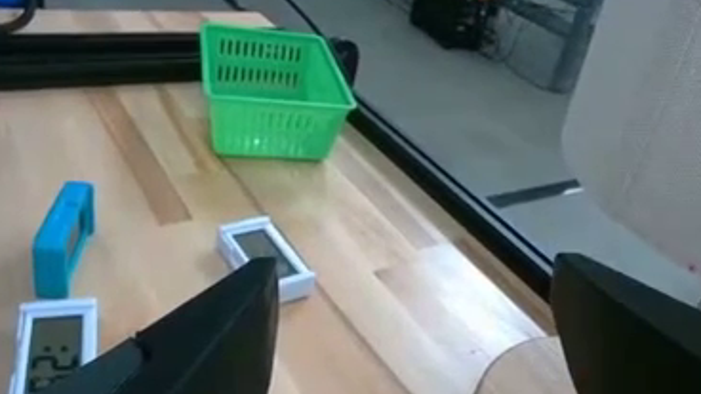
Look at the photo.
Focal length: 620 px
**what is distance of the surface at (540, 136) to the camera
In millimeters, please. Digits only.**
2701

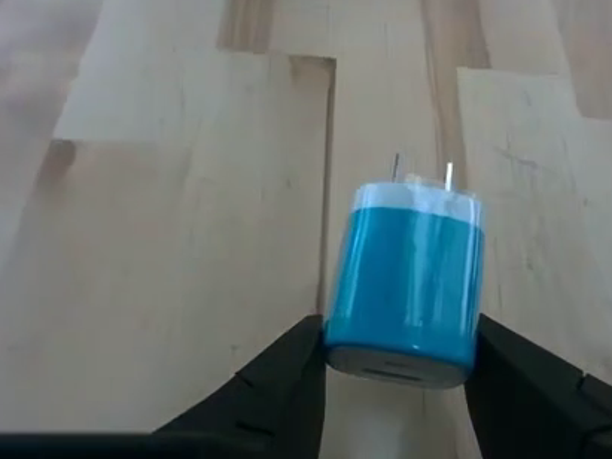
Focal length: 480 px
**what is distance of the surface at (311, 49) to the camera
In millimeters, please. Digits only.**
177

